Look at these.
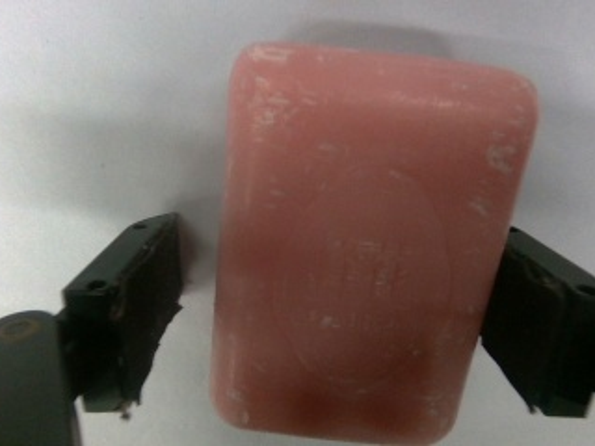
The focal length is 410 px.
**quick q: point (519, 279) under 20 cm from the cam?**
yep

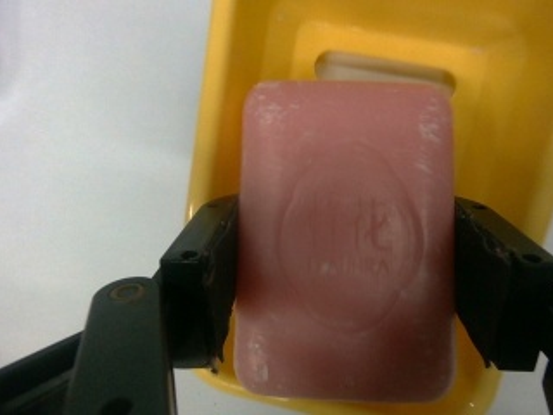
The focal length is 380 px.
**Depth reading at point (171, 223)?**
14.6 cm

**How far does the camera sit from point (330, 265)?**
8.0 cm

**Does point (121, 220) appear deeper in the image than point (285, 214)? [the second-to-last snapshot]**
yep

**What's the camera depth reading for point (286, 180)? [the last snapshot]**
7.8 cm

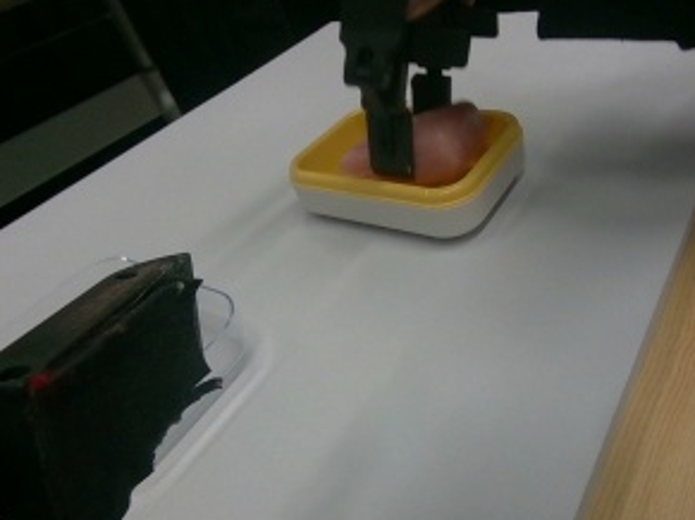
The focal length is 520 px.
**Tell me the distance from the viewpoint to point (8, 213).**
182.7 cm

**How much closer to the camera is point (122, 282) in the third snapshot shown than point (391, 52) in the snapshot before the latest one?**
2.7 cm

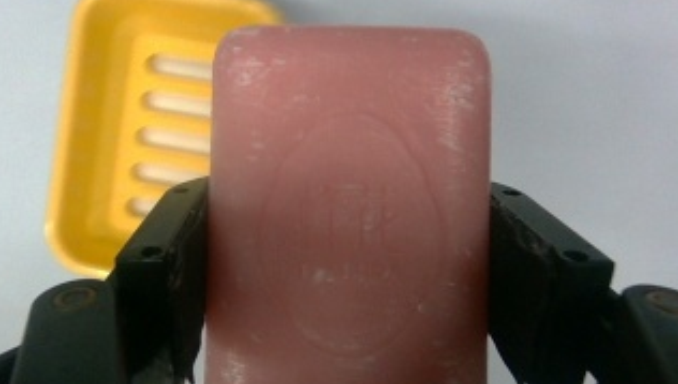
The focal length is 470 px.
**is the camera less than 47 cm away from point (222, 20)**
yep

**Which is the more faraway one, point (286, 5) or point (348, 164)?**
point (286, 5)

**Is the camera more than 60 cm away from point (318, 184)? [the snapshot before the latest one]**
nope

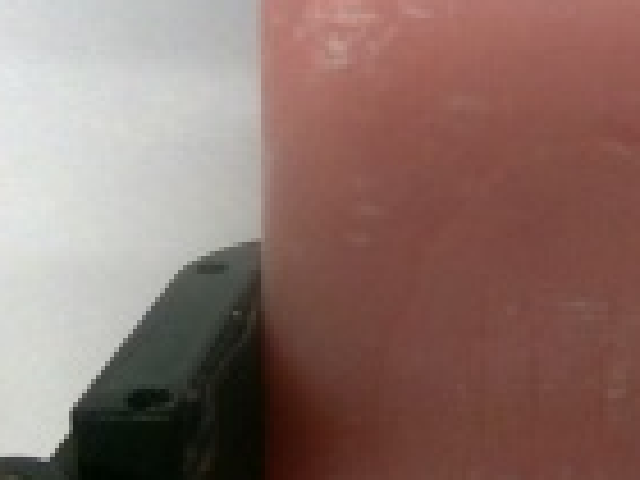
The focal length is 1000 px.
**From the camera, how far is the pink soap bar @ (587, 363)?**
7.5 cm

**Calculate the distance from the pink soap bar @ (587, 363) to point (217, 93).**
9.6 cm

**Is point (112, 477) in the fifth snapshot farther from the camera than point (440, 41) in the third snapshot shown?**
nope

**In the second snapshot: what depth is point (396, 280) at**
7.7 cm

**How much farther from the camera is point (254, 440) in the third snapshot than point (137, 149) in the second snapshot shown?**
8.2 cm

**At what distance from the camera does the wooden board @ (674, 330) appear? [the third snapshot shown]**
20.8 cm

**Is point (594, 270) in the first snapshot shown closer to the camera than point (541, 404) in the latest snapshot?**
nope

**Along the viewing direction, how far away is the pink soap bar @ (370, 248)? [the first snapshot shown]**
6.4 cm

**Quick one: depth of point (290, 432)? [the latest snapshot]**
8.2 cm

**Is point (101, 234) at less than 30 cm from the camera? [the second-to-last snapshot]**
yep

